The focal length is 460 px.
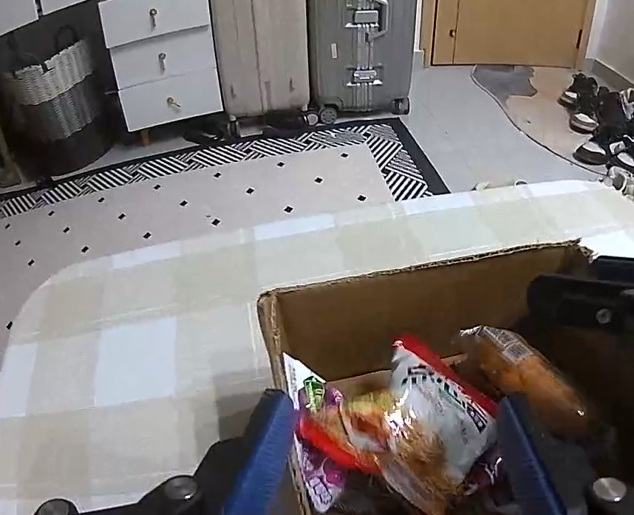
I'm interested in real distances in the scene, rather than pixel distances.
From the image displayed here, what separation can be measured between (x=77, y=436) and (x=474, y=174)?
141.8cm

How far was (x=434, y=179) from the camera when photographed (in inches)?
56.99

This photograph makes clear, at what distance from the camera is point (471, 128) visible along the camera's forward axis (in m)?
1.711

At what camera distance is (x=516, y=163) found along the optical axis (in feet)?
4.945

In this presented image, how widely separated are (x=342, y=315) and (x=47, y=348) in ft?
1.047

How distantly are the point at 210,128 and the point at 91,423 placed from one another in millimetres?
1625

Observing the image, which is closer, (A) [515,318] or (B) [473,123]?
(A) [515,318]

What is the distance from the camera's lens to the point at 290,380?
0.742 feet

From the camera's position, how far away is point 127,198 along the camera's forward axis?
1526 millimetres

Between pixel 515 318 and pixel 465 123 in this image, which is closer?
pixel 515 318

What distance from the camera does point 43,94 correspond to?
1497 millimetres

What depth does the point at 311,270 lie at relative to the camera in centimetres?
43.9

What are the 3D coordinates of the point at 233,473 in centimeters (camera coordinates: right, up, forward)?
(-2.1, -4.8, 9.4)

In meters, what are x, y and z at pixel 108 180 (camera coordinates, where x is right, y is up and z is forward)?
(-0.826, 0.304, 1.636)

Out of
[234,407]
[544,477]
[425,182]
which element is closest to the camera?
[544,477]

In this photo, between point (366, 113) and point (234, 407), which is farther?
point (366, 113)

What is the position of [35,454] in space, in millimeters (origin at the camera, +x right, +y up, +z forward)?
(-254, -160, 311)

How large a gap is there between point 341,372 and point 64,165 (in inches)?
73.83

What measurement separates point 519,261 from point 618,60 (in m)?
2.926

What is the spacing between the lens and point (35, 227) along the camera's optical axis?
1478mm

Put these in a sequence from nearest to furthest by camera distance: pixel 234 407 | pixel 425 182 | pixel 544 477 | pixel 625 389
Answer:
pixel 544 477 → pixel 625 389 → pixel 234 407 → pixel 425 182

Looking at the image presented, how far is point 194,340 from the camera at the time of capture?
0.390m

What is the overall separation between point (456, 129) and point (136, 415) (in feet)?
5.448
